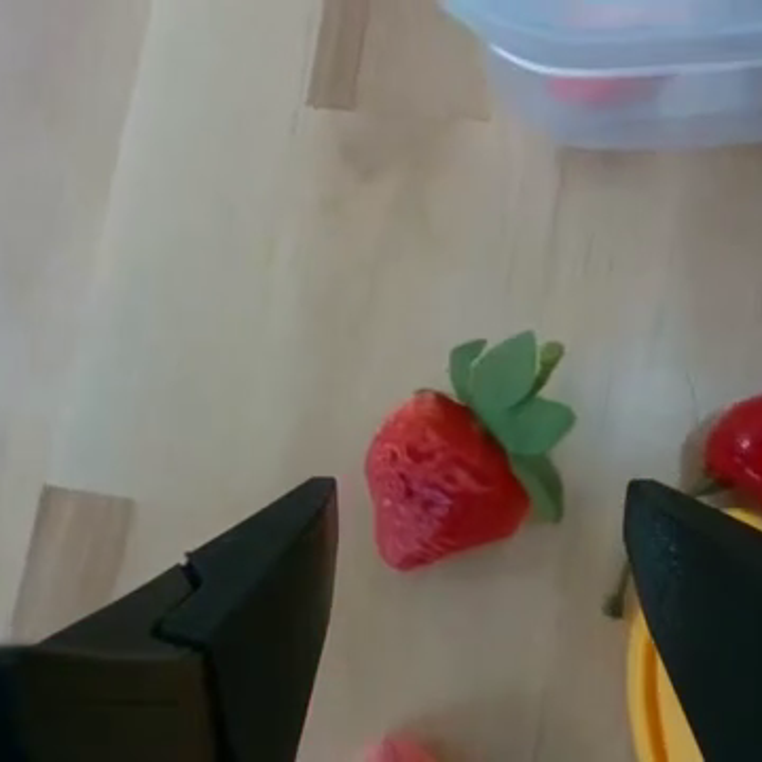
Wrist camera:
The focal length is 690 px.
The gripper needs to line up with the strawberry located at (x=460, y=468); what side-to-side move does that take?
Roughly 0.3 cm left for the strawberry located at (x=460, y=468).
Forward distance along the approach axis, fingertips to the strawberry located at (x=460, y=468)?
Still 1.5 cm.
